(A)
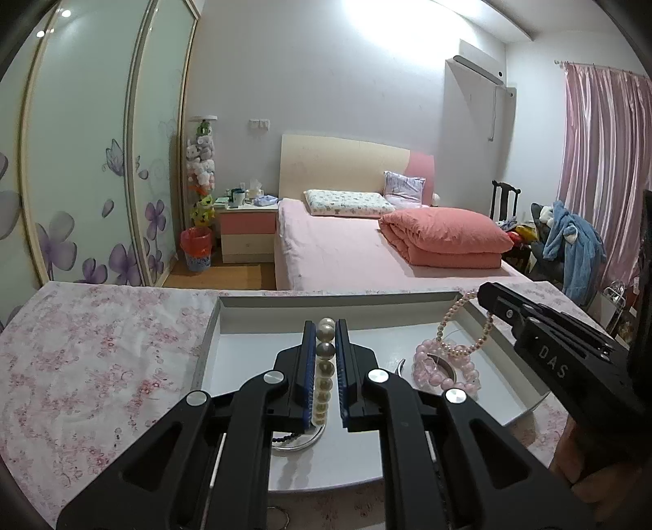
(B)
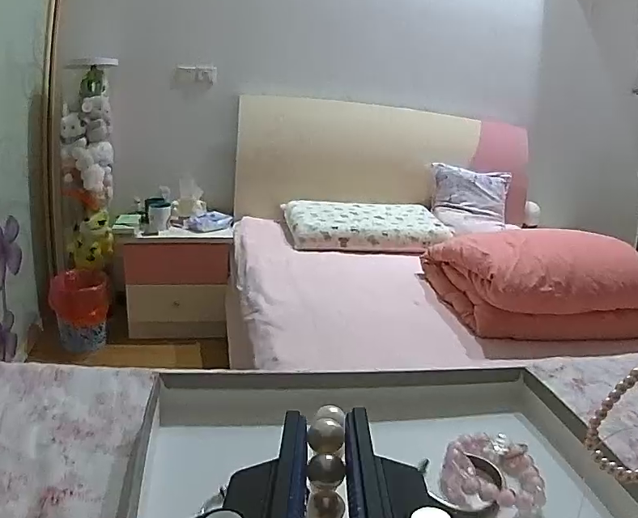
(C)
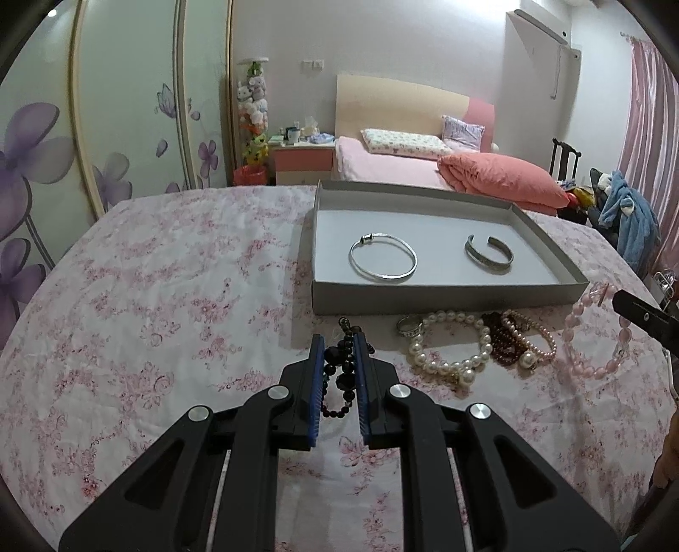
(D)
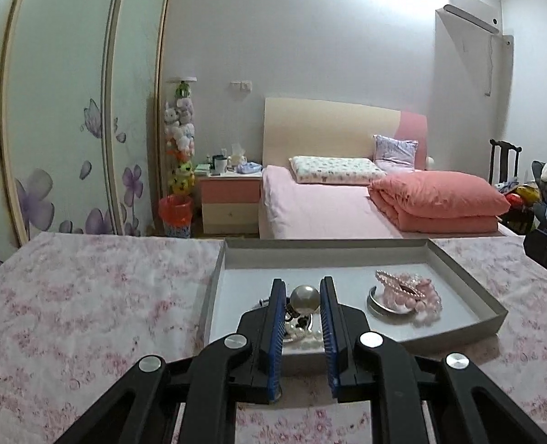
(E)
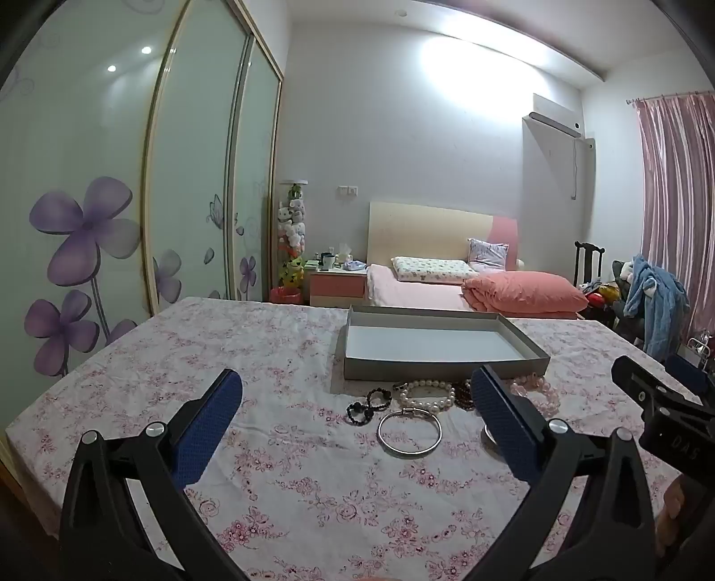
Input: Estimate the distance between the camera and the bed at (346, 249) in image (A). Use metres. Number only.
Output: 1.30
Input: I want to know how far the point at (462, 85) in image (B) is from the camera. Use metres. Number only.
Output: 2.36
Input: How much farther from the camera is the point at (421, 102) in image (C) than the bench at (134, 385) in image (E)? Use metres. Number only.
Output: 1.51
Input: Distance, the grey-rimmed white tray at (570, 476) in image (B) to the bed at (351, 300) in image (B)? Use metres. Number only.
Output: 1.15
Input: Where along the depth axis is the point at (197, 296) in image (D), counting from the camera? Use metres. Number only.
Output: 0.32
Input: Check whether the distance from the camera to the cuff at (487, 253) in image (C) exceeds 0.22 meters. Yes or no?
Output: Yes.
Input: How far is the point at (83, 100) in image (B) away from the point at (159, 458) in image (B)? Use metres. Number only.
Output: 1.93
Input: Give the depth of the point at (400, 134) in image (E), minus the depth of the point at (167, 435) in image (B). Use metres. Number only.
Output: 1.85
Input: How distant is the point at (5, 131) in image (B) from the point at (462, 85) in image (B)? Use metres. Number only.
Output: 2.08
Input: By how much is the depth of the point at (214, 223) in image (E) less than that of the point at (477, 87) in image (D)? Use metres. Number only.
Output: 0.76
